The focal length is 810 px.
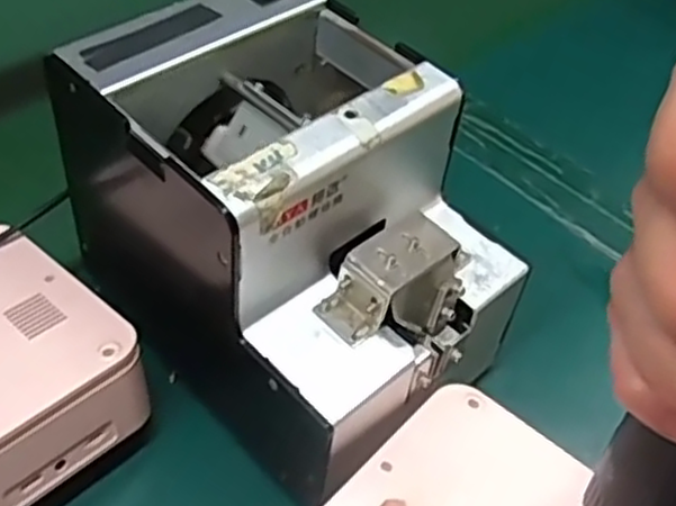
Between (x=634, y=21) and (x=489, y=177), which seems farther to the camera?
(x=634, y=21)

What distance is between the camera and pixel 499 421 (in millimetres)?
346

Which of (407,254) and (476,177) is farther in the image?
(476,177)

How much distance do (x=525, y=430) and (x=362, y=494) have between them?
8.0 cm

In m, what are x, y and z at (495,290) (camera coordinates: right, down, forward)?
(0.068, 0.016, 0.349)

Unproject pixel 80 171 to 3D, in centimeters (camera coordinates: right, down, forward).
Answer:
(-12.1, -3.8, 37.9)

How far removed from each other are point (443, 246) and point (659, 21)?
1.866ft

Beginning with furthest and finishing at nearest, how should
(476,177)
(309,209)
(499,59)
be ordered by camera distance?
(499,59), (476,177), (309,209)

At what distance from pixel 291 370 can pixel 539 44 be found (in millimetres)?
648

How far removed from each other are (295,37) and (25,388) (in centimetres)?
19.5

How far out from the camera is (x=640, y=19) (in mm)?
790

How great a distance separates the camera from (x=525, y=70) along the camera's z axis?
87.8 cm

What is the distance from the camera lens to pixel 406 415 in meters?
0.343

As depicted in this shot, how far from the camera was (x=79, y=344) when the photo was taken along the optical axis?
0.337 meters

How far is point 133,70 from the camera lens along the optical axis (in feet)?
1.059

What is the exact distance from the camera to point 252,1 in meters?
0.361

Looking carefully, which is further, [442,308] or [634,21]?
[634,21]

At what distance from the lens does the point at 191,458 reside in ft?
1.211

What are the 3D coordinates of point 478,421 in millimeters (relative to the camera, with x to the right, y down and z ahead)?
(59, 71, 344)

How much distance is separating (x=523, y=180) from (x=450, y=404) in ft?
0.705

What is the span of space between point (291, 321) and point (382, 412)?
5.6cm

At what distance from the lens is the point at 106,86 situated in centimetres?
31.5

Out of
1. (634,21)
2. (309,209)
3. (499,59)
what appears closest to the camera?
(309,209)
